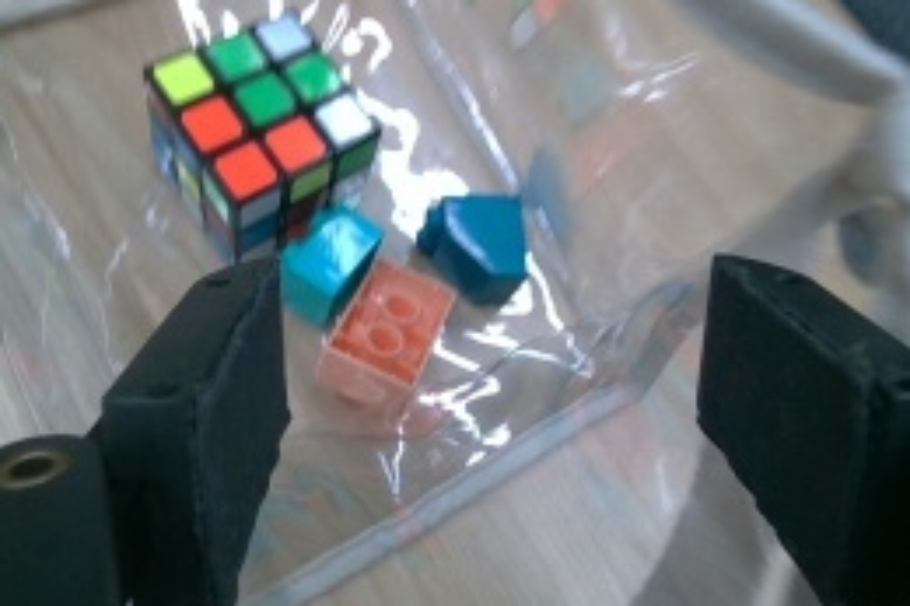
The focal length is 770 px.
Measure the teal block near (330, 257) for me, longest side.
1.5 in.
